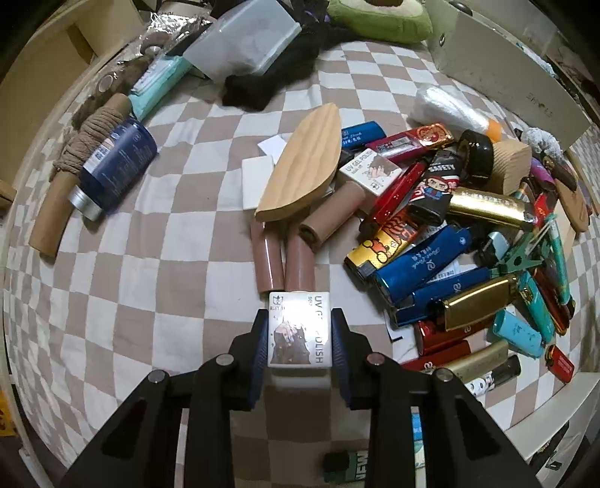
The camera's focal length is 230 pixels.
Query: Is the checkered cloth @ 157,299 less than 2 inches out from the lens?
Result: No
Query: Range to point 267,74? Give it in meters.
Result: 0.171 meters
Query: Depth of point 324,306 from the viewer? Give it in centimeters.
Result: 11.0 centimeters
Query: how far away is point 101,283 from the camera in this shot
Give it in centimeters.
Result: 13.4 centimeters
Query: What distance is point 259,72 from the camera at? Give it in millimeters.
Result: 167 millimeters
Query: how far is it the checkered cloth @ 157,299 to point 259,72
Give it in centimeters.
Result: 21.6 centimeters
